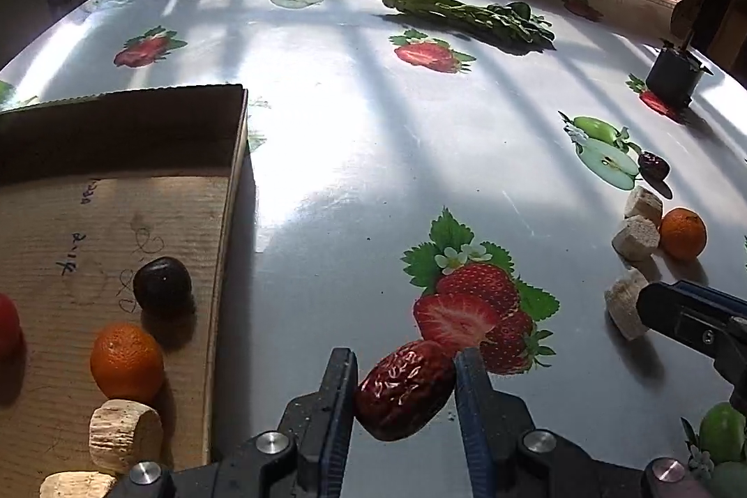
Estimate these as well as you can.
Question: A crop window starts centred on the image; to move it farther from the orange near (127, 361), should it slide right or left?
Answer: Right.

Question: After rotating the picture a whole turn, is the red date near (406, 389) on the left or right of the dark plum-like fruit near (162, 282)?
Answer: Right.

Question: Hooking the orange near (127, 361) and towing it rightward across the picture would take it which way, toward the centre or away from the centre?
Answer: Toward the centre.

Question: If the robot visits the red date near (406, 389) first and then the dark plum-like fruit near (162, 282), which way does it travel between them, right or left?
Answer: Left.

